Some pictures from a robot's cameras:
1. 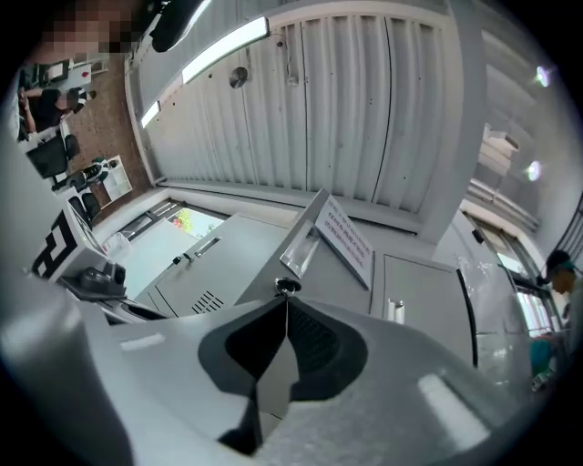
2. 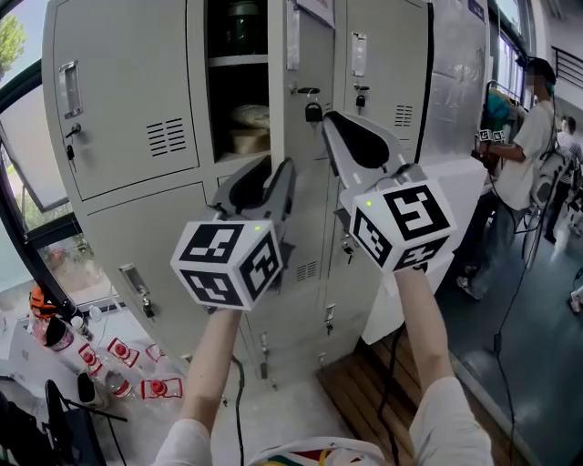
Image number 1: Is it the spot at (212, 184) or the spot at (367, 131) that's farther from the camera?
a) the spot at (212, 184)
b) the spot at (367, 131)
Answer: a
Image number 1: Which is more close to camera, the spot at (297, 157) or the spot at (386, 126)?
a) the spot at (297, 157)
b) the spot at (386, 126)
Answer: b
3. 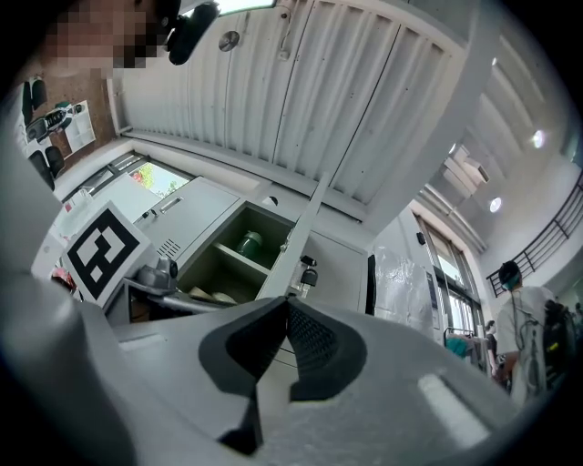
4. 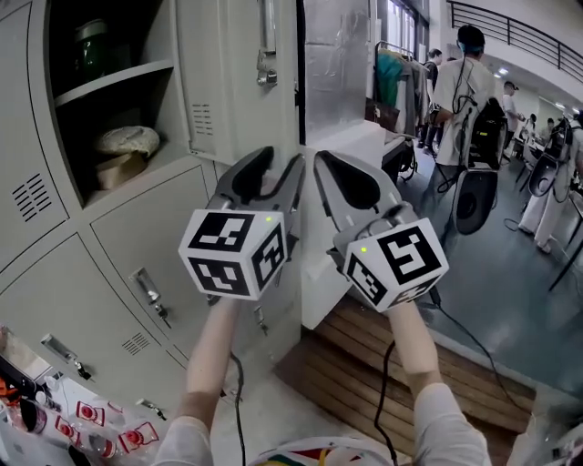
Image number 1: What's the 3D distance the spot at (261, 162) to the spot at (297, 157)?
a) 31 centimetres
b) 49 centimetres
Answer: b
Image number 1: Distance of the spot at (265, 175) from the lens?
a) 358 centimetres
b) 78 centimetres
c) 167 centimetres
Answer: c
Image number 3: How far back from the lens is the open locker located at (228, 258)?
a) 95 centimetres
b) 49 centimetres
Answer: b
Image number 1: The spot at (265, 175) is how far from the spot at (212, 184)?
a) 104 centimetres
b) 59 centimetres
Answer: a
